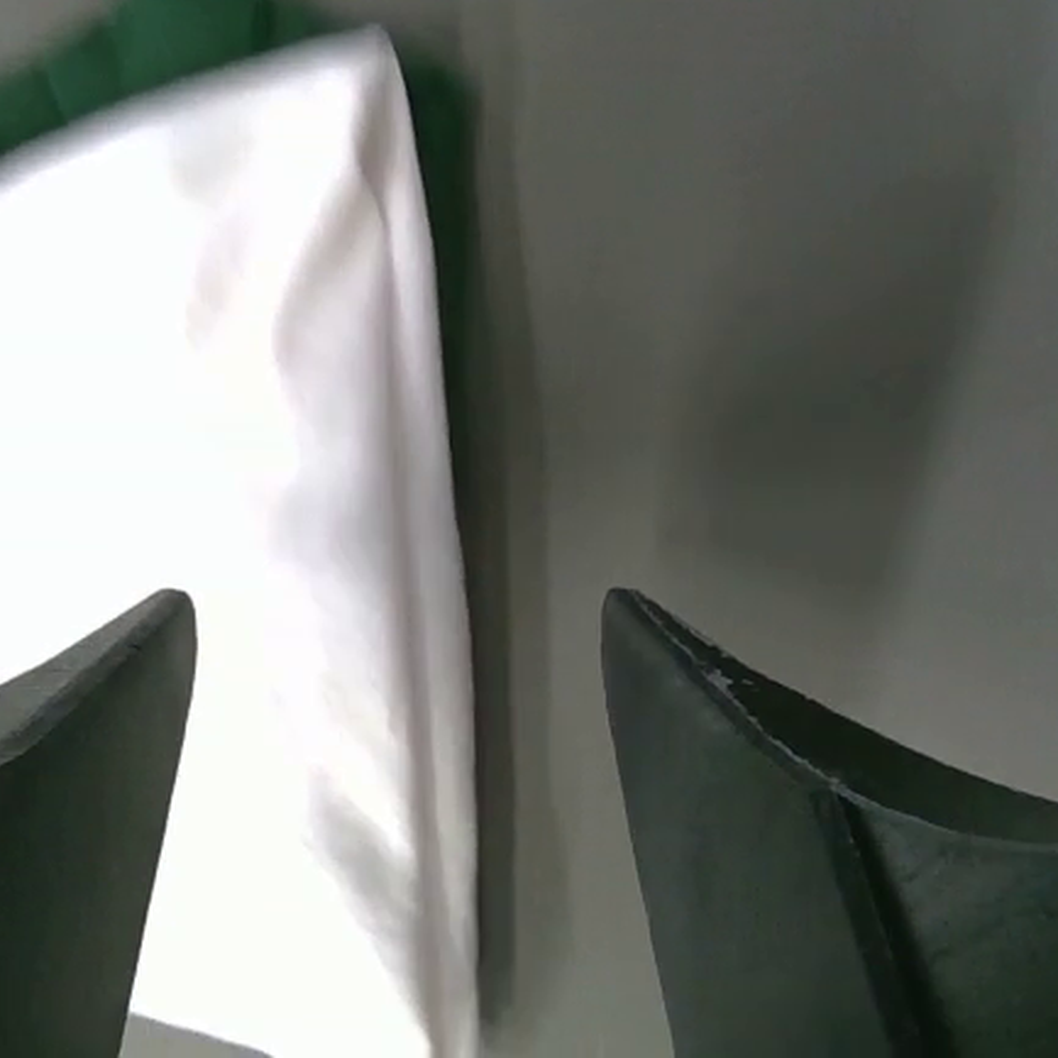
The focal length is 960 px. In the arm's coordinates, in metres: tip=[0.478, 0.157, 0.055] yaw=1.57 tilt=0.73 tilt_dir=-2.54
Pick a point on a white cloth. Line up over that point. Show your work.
White cloth: at (194, 428)
Where the gripper would land: (462, 557)
Offset right in the picture: about -0.049 m
Offset up in the picture: about 0.021 m
Picture right, in the arm's axes = (cos(yaw), sin(yaw)) = (cos(1.57), sin(1.57)) = (0.001, 1.000)
Picture up, in the arm's axes = (-sin(yaw), cos(yaw)) = (-1.000, 0.001)
Move = offset right * picture right + offset up * picture up = -0.049 * (0.001, 1.000) + 0.021 * (-1.000, 0.001) = (-0.021, -0.049) m
Goal = tip + move = (0.478, 0.157) + (-0.021, -0.049) = (0.457, 0.108) m
Length of the move = sqrt((-0.021)^2 + (-0.049)^2) = 0.053 m
Lined up to begin with (within 0.02 m)? 0.053 >= 0.02, so no
